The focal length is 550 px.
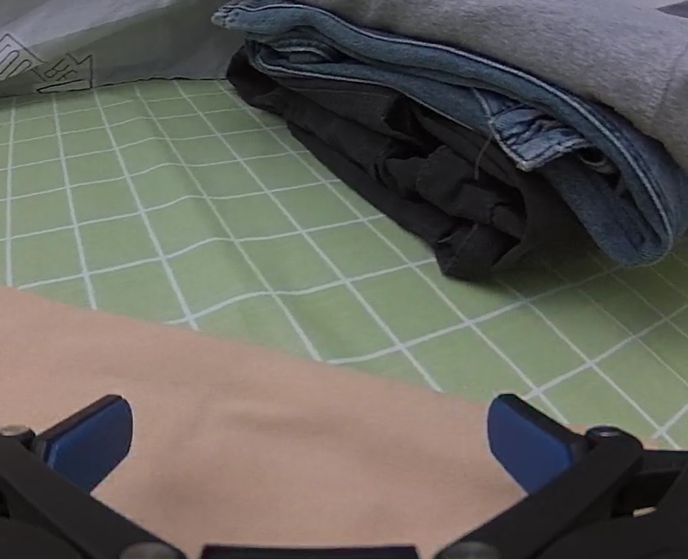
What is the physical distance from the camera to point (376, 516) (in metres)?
0.163

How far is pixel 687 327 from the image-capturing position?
266 mm

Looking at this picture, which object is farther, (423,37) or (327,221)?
(327,221)

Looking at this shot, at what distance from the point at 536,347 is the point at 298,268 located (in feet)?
0.390

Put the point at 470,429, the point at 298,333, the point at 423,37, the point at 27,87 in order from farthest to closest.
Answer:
1. the point at 27,87
2. the point at 423,37
3. the point at 298,333
4. the point at 470,429

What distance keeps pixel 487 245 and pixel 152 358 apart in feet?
0.532

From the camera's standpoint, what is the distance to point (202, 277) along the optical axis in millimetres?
248

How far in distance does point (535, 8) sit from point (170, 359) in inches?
8.75

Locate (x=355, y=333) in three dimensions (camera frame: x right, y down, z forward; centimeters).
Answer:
(0.5, 2.3, 23.4)

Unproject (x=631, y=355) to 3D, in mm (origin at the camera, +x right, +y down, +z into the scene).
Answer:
(141, 38, 242)

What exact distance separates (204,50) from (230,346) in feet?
1.186

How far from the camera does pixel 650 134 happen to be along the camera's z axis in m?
0.208

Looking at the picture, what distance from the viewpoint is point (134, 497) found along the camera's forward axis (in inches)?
6.12

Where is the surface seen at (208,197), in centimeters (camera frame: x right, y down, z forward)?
(-7.8, -4.7, 30.7)

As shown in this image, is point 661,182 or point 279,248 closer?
point 661,182

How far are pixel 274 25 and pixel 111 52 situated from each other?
0.658ft

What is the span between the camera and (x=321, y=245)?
0.932 feet

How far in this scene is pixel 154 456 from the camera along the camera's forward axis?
169 mm

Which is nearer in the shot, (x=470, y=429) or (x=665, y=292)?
(x=470, y=429)

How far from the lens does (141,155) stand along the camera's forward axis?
34.5 cm

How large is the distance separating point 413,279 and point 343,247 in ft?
0.136

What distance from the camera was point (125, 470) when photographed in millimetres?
163

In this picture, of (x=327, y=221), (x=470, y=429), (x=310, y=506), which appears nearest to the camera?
(x=310, y=506)
